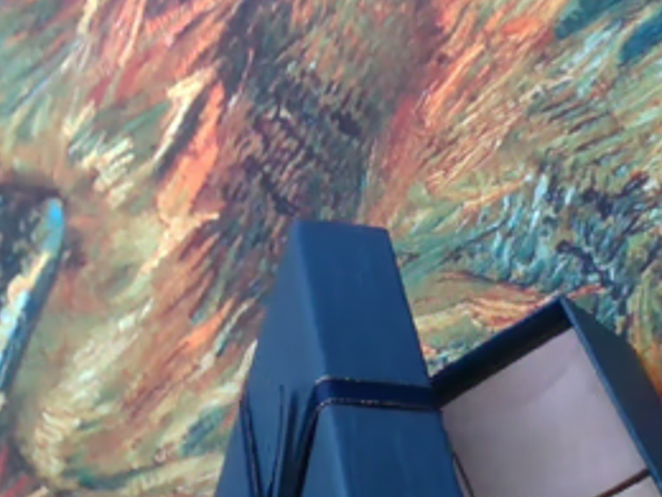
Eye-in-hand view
The spot at (619, 253) is at a depth of 17.4 inches.
The spot at (614, 398) is at a depth of 14.2 inches.
The spot at (449, 197) is at a depth of 19.5 inches.
The spot at (393, 220) is at a depth of 20.0 inches.
The spot at (367, 8) is at a depth of 21.7 inches.
The spot at (647, 444) is at a depth of 13.9 inches.
The spot at (561, 263) is at a depth of 17.9 inches.
